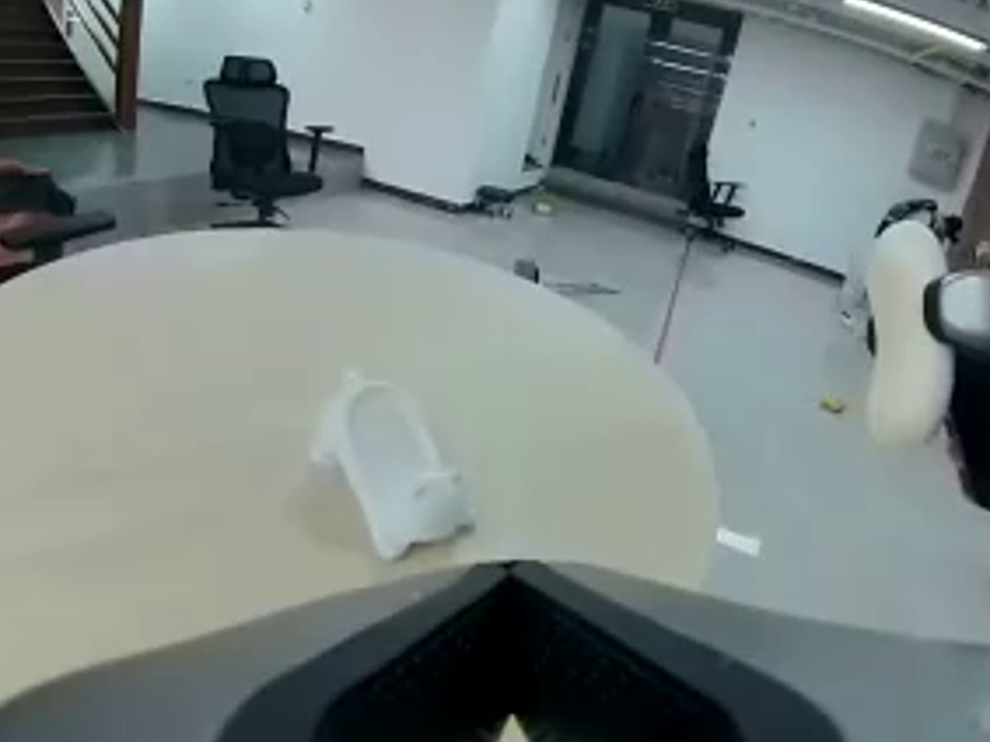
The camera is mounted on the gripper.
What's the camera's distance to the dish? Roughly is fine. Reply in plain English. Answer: It's 40 cm away.
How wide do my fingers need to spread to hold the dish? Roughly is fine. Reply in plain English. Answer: I'd put it at 8 cm.
